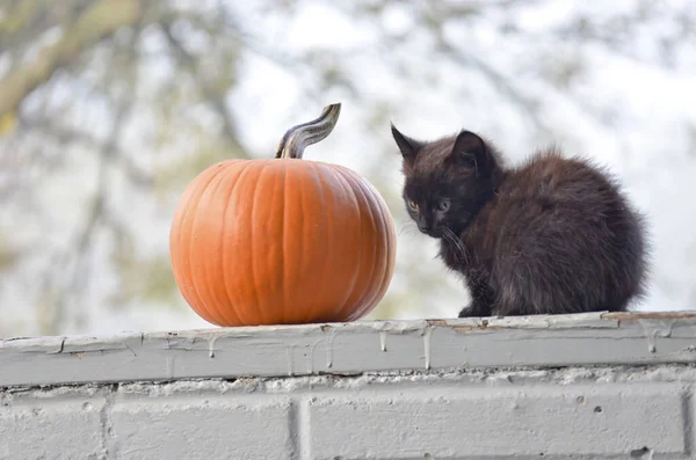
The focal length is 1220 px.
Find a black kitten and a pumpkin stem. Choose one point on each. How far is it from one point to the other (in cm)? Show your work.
Black kitten: pixel (524, 227), depth ≈ 102.8 cm
Pumpkin stem: pixel (309, 133), depth ≈ 118.5 cm
Offset across the image ≈ 20.8 cm
Depth offset = 118.5 - 102.8 = 15.7 cm
Total distance = √(offset across the image² + depth offset²) = √(20.8² + 15.7²) = 26.1 cm
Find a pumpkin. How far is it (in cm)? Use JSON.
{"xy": [283, 239], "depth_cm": 104.2}
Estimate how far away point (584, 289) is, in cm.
101.0
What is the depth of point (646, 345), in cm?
89.3
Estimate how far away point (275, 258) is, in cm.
103.9
